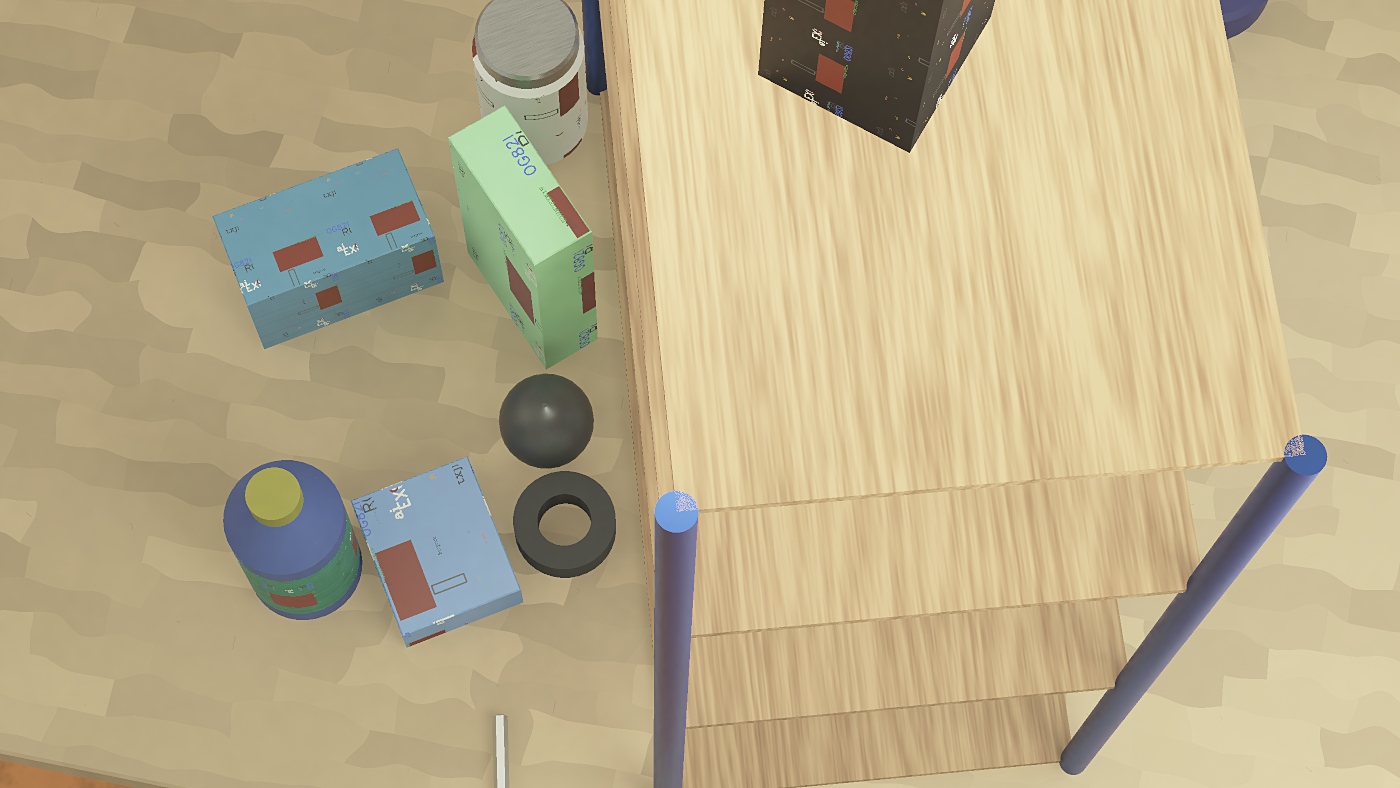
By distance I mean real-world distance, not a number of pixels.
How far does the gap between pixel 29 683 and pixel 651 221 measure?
67.2cm

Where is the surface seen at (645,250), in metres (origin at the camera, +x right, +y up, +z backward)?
(-0.025, 0.067, -1.185)

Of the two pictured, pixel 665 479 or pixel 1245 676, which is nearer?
pixel 665 479

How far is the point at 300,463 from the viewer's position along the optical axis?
4.714ft

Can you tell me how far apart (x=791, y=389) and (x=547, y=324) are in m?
0.551

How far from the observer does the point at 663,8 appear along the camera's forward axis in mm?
1019

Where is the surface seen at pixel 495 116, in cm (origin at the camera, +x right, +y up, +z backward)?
(-11.5, 15.7, -144.0)

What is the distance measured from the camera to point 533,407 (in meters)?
1.498

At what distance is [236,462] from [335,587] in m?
0.119

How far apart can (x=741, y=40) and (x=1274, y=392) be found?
0.250m

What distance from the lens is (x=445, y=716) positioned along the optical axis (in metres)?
1.491

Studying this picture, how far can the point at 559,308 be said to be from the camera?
58.63 inches

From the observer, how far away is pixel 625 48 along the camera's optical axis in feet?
4.004

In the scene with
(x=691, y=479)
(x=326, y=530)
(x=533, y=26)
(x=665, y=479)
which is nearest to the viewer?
(x=691, y=479)

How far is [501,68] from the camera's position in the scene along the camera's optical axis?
1.500 metres

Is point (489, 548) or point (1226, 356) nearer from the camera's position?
point (1226, 356)

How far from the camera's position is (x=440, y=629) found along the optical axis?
4.912 feet
